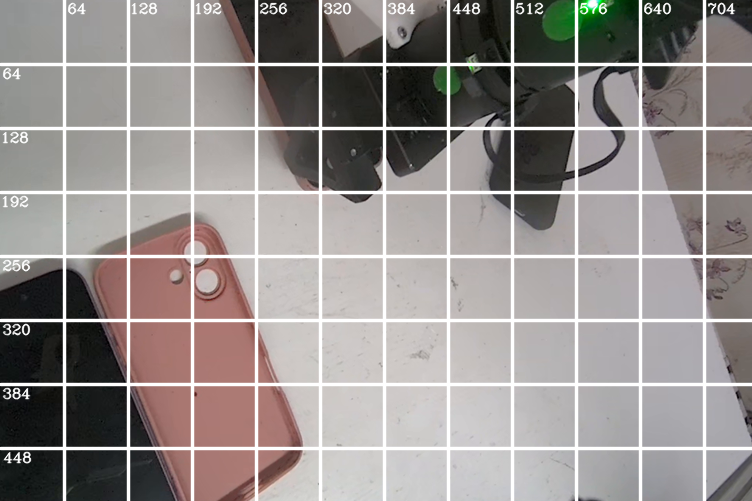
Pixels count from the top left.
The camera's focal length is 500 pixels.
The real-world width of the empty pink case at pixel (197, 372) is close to 77 mm.
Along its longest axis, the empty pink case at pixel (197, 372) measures 154 mm.
